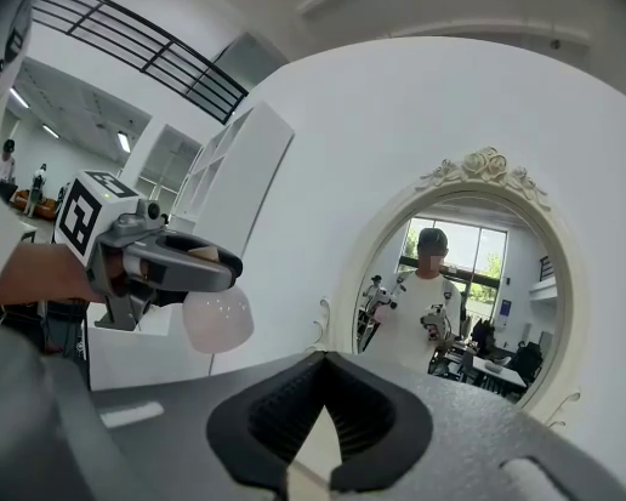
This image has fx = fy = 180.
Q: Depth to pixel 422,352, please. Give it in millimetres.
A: 312 mm.
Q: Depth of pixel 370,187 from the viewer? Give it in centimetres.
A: 48.9 cm.
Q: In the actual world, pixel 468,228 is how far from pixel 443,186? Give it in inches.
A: 4.3 in.
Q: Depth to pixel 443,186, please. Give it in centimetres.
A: 34.3 cm.
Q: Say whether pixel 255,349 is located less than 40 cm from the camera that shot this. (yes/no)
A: No.
